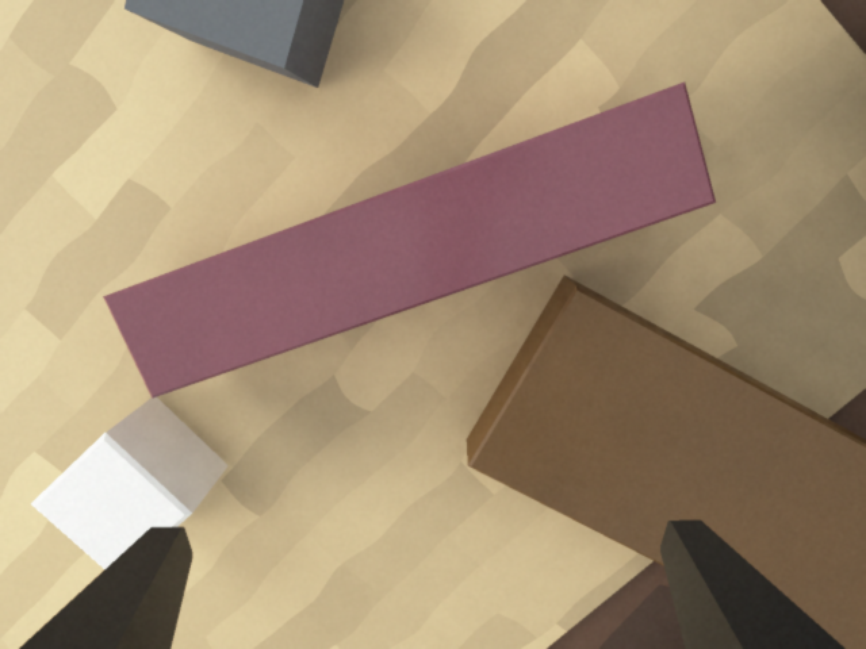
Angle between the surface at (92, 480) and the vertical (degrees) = 90
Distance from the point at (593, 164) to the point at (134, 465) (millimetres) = 139
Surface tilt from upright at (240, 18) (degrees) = 90
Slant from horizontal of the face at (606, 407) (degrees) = 0
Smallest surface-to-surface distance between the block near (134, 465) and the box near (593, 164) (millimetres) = 20
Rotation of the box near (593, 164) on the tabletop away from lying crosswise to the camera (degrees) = 20
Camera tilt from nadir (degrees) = 14
